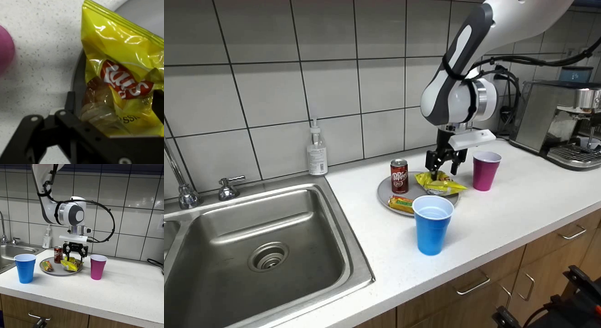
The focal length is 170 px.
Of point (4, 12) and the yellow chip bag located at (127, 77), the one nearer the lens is the yellow chip bag located at (127, 77).
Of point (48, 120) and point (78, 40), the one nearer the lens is point (48, 120).
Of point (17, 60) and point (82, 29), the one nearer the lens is point (82, 29).
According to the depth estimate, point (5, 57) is 16.8 cm from the camera.
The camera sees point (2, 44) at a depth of 16.4 cm.
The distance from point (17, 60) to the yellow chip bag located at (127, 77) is 13.3 cm.
